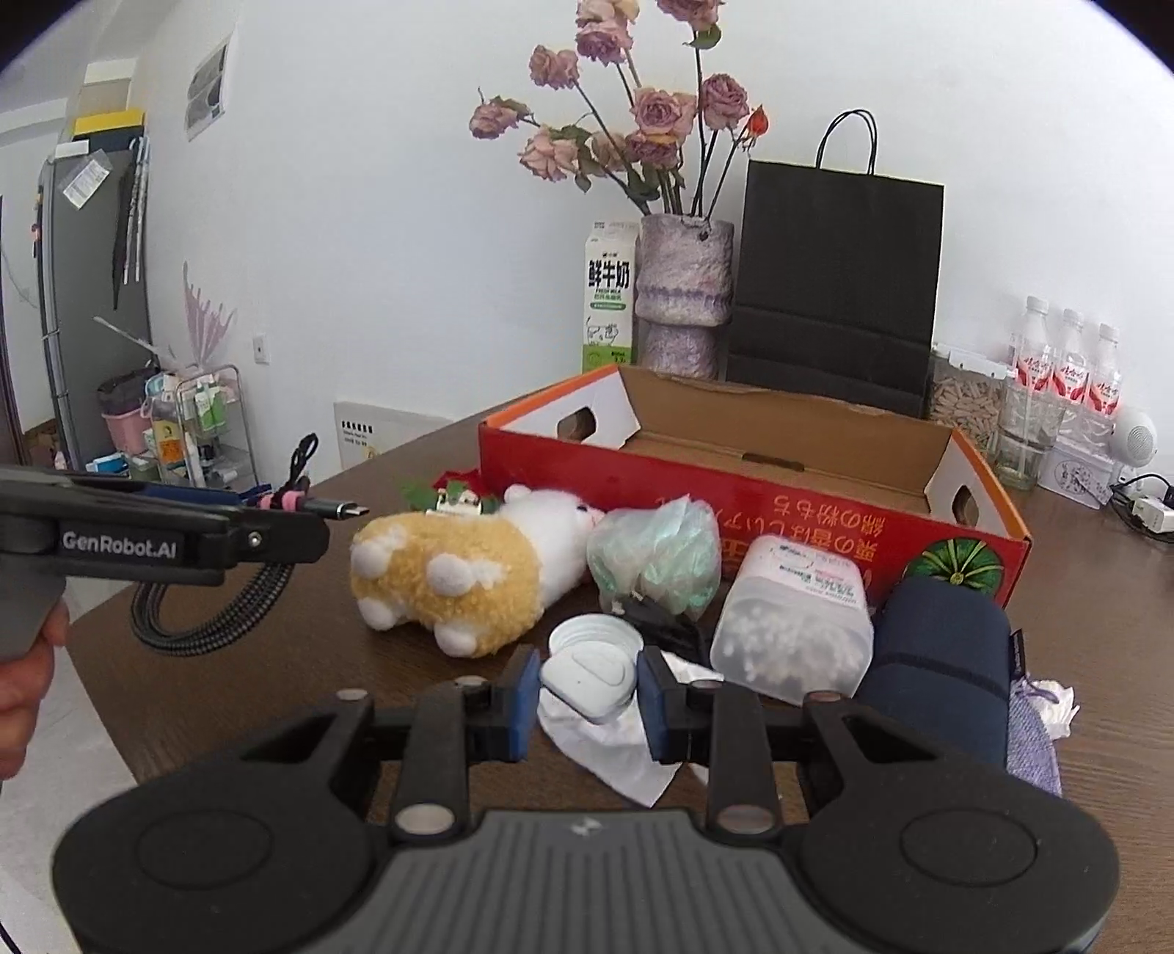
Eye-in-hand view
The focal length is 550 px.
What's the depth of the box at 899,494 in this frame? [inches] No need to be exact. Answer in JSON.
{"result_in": 17}
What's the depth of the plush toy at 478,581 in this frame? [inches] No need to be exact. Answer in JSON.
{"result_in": 9}
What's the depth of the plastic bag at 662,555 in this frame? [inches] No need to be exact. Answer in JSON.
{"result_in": 10}
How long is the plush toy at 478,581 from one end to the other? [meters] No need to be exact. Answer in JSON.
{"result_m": 0.12}
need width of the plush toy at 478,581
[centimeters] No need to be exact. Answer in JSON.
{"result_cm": 6}
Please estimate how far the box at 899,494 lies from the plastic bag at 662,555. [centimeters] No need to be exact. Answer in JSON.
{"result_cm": 31}
